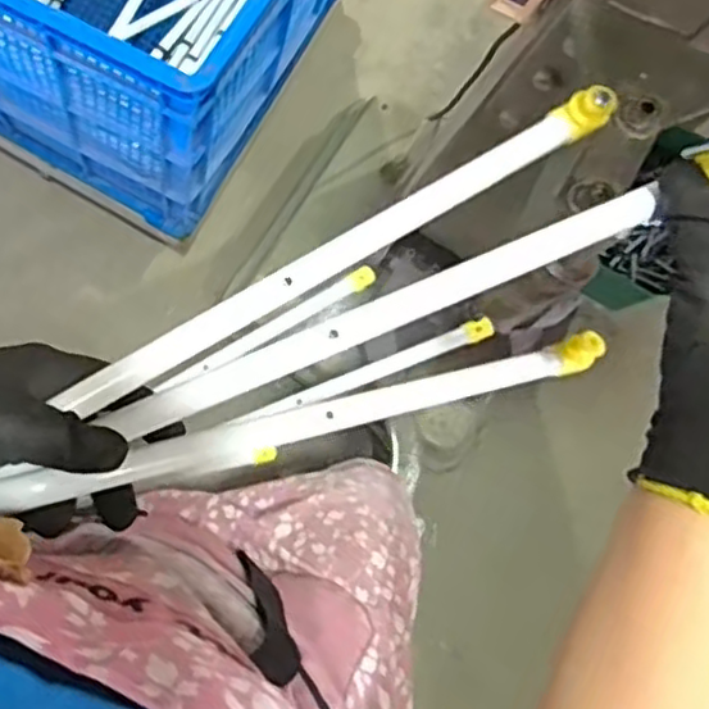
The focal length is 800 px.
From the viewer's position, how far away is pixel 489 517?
1.523 metres

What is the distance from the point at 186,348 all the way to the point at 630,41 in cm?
47.5

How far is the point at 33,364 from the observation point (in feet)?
1.202

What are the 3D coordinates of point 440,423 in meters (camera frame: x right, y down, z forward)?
(0.129, 0.104, 1.428)

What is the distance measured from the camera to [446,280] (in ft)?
1.352

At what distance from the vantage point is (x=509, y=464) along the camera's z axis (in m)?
1.522

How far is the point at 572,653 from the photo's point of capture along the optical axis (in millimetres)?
392

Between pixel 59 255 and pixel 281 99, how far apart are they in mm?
523

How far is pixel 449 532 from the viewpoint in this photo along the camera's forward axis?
5.076 feet

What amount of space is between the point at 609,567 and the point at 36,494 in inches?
10.14

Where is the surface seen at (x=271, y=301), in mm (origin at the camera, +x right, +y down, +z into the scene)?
(-43, -27, 408)

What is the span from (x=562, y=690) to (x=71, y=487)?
22.8 centimetres

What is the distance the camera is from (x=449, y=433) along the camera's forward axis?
1.446 meters

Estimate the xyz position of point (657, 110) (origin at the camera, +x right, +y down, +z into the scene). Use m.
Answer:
(0.209, -0.176, 0.603)

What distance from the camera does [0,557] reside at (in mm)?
285

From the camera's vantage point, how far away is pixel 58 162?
136.0 centimetres

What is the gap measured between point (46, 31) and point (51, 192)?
21.30 inches

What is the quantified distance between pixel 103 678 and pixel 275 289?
211mm
